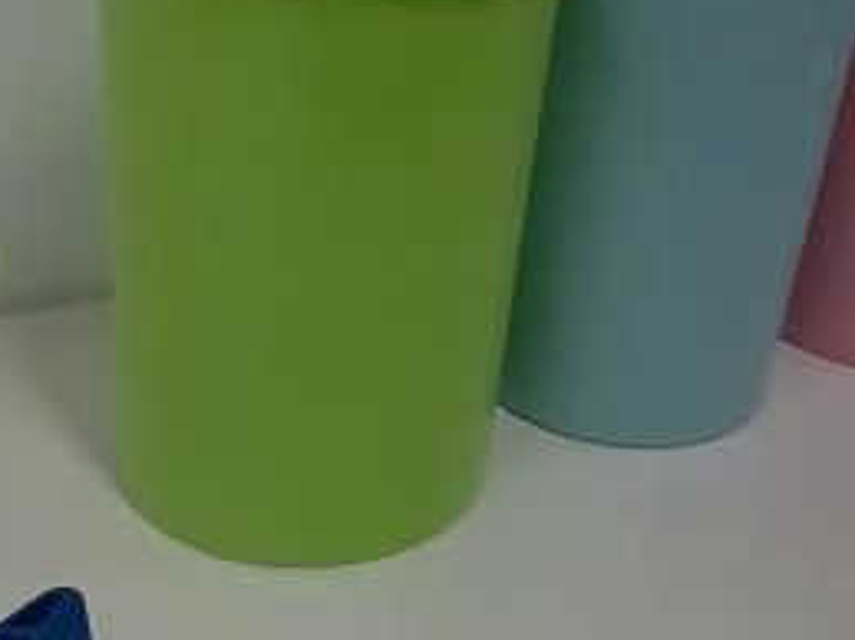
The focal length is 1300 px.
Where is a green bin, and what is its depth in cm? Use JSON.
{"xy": [318, 160], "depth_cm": 39.0}
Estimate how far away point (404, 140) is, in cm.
39.6
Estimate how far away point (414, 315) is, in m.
0.427
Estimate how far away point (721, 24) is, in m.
0.466
